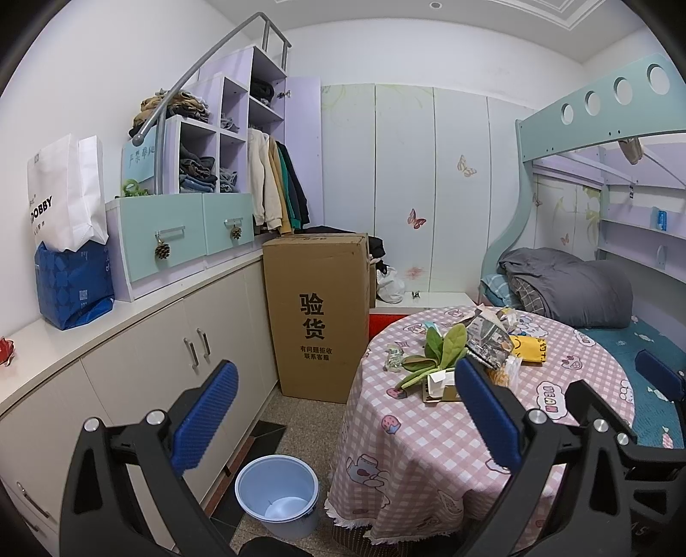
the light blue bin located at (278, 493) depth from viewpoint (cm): 69
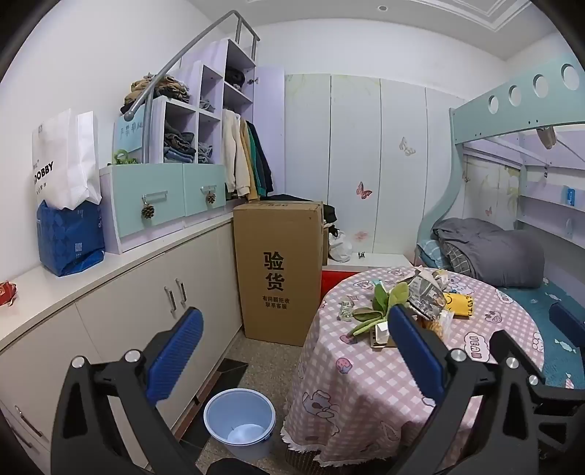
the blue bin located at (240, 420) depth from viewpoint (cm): 69
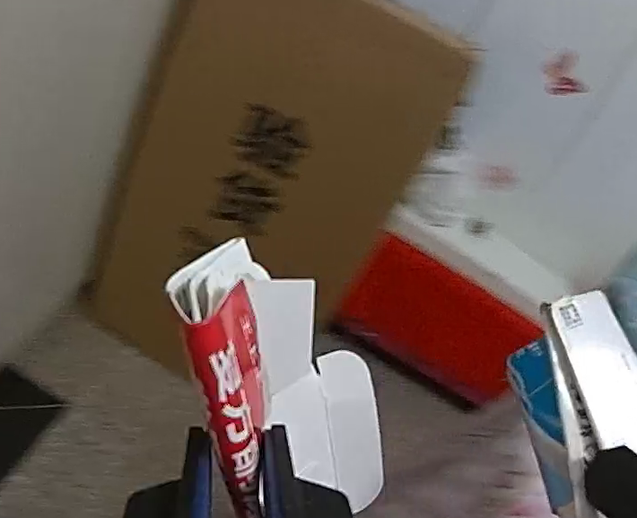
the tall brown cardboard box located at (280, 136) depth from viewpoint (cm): 84
